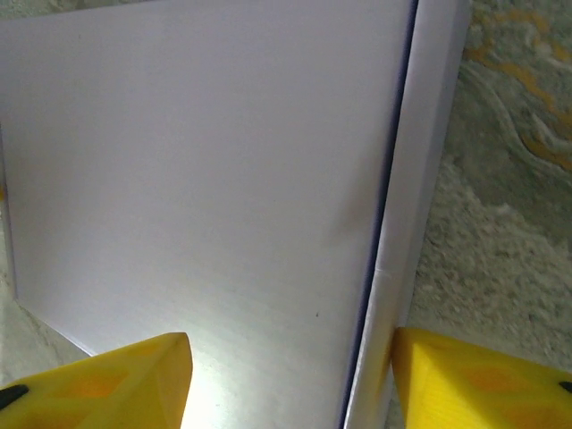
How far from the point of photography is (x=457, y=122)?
10.1 centimetres

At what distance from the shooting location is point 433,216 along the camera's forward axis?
10.8 centimetres

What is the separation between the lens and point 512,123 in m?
0.094

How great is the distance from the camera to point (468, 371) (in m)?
0.069

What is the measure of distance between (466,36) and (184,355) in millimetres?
115

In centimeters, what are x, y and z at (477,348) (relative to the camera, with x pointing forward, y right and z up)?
(7.7, 4.2, -3.0)

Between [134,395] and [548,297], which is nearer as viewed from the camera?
[134,395]

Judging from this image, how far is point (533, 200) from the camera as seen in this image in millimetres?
94

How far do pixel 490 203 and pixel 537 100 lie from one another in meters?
0.029

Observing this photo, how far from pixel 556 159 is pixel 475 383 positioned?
63mm

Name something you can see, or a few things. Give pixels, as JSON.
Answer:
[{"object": "paper box", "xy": [197, 162]}]

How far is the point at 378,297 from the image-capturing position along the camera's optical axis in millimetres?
82

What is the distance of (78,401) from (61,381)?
0.010 metres

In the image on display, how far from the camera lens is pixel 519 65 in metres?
0.091

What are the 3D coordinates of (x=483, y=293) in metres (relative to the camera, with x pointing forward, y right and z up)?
(0.104, 0.059, -0.024)

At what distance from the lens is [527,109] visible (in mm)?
92

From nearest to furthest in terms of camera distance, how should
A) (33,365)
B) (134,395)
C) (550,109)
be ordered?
(134,395) → (550,109) → (33,365)

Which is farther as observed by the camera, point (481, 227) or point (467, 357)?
point (481, 227)
